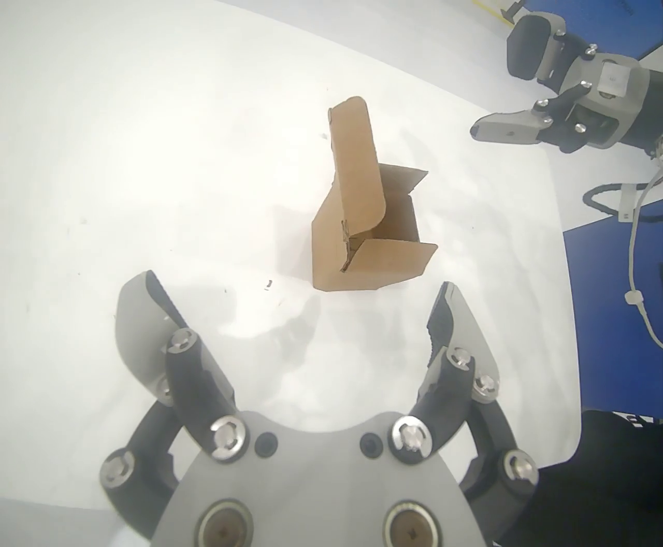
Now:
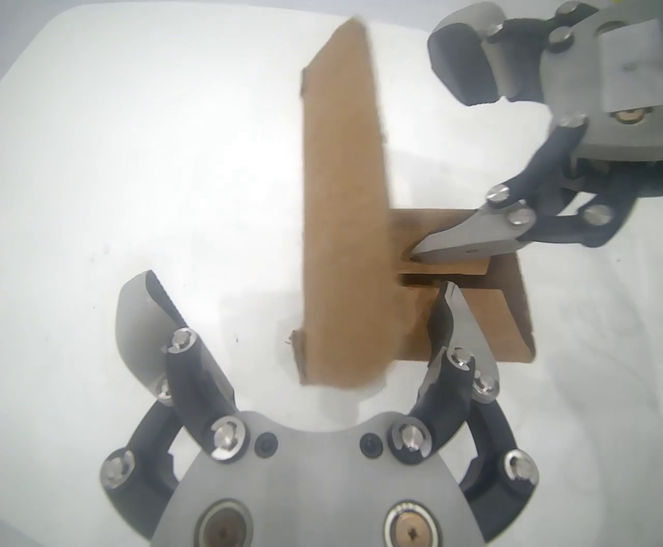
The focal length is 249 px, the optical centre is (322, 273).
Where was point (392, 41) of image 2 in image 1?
[330, 53]
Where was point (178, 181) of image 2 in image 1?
[152, 157]
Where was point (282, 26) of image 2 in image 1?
[235, 21]
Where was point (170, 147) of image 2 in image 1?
[139, 124]
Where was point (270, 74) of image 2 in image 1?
[229, 66]
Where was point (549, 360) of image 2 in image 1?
[436, 291]
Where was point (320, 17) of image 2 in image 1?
[270, 19]
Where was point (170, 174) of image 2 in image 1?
[143, 150]
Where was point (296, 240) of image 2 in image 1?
[267, 213]
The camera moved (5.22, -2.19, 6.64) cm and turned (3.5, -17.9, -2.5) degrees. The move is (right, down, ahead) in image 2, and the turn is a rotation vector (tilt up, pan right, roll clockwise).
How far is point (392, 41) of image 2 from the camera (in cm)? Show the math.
In image 1: (330, 53)
Lens distortion: too large to triangulate
Estimated depth ≈ 28.6 cm
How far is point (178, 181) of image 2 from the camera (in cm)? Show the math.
In image 1: (152, 157)
Lens distortion: small
With the camera's turn undone = (152, 157) rotated by (-3.5, 17.9, 2.5) degrees = (255, 185)
Shift in x = 255 − 178 = 77 px
Pixels from centre = 255 − 322 = -67 px
Depth = (focal length × move right − pixels from centre × move ahead) ÷ shift = (249 × 5.22 − (-67) × 6.64) ÷ 77 = (1299.78 − (-444.88)) ÷ 77 = 1744.66 ÷ 77 = 22.7 cm
